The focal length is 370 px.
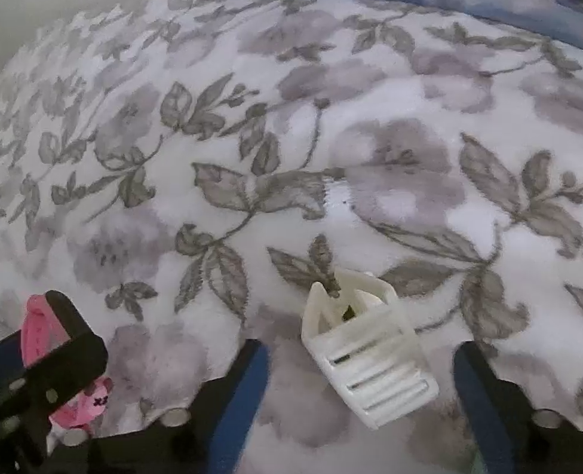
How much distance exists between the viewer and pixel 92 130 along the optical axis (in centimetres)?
26.4

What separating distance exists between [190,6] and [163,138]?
188mm

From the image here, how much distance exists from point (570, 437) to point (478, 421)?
0.089 feet

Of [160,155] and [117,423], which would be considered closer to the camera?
[117,423]

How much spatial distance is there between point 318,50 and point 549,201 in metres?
0.177

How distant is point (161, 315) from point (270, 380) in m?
0.067

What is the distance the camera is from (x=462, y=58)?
201mm

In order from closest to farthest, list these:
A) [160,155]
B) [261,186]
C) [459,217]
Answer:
[459,217], [261,186], [160,155]

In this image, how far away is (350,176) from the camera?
0.181 meters

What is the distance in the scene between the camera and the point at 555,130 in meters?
0.164

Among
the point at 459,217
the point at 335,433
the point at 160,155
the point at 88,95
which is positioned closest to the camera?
the point at 335,433

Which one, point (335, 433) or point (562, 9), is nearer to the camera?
point (335, 433)

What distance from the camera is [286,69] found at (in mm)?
230

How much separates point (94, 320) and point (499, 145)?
0.809ft

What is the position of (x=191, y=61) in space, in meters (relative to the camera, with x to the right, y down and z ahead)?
(-0.085, -0.138, 0.264)

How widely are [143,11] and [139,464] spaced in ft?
1.449

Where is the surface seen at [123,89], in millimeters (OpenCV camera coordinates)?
(-150, -125, 276)

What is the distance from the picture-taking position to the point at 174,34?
295 millimetres

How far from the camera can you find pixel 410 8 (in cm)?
23.5

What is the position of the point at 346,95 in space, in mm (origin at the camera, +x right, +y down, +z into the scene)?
(30, -84, 206)

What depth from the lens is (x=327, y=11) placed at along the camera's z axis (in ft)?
0.828

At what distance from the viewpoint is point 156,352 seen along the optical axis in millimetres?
171

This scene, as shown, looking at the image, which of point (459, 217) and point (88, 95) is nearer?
point (459, 217)
